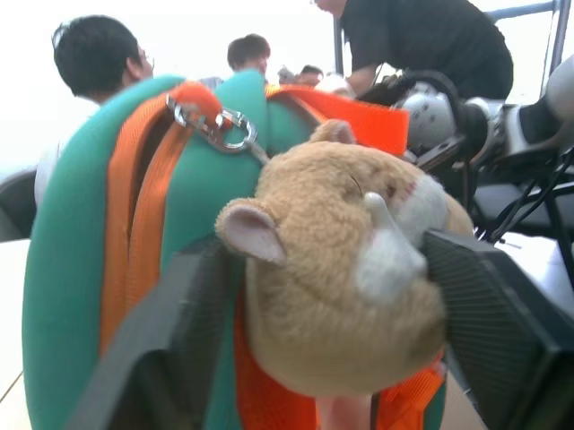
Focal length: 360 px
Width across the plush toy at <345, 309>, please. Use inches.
Roughly 2.5in

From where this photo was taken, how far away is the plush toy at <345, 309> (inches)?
Roughly 3.2in

